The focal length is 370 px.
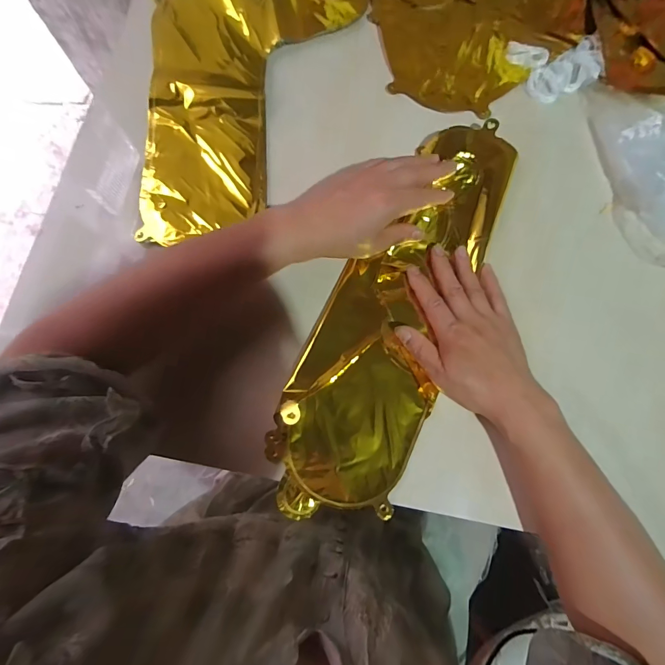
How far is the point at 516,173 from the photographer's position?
406mm

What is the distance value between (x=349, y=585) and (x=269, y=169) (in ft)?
1.337

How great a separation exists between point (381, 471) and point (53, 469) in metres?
0.246

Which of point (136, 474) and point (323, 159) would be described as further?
point (136, 474)

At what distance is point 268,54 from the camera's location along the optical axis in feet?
1.411

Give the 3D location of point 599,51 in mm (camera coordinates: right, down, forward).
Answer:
(312, -329, 437)

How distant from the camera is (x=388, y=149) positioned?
0.419m

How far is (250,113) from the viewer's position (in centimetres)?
41.4

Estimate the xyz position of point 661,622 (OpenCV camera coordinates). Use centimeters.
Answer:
(23.5, 20.7, 26.7)

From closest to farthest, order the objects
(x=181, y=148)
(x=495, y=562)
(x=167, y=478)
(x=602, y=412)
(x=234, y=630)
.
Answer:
(x=234, y=630) → (x=602, y=412) → (x=181, y=148) → (x=495, y=562) → (x=167, y=478)

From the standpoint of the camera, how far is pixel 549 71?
1.419 ft

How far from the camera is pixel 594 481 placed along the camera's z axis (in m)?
0.301

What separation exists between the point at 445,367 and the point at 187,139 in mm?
355

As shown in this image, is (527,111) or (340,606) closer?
(340,606)

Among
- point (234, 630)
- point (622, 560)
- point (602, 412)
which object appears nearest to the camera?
point (234, 630)

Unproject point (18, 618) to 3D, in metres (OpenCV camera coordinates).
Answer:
(-0.137, 0.125, 0.163)

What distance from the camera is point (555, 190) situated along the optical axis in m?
0.410

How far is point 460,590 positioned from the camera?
0.522 m

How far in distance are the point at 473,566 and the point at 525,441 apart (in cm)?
35.6

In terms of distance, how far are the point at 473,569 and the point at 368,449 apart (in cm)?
35.8

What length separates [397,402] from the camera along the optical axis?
1.159 feet

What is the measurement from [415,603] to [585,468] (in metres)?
0.234

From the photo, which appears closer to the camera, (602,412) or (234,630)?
(234,630)
